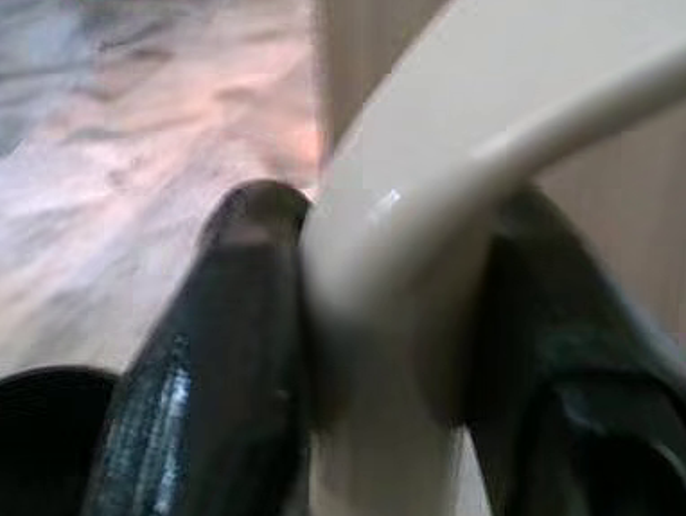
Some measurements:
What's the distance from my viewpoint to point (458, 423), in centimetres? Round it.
The depth is 9 cm.

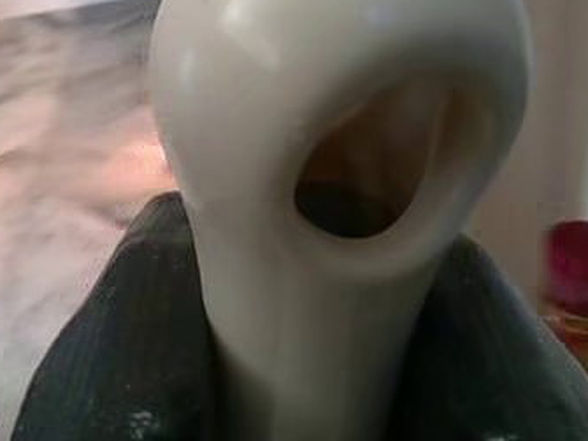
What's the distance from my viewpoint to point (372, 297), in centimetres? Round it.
The depth is 6 cm.

